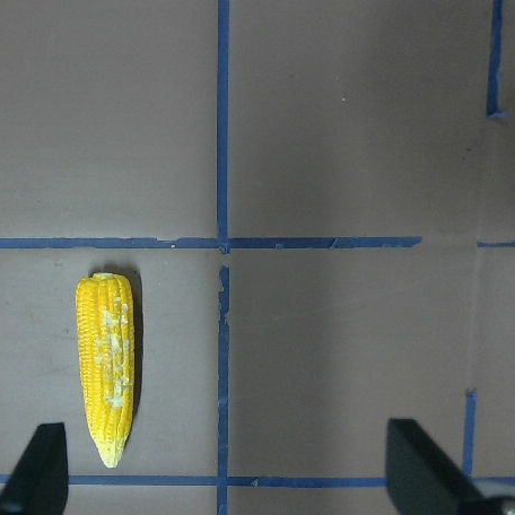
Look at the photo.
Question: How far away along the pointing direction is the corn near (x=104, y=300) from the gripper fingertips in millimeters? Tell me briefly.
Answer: 294 mm.

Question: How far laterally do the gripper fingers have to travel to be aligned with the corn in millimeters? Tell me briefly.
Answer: Roughly 82 mm to the left for the corn.

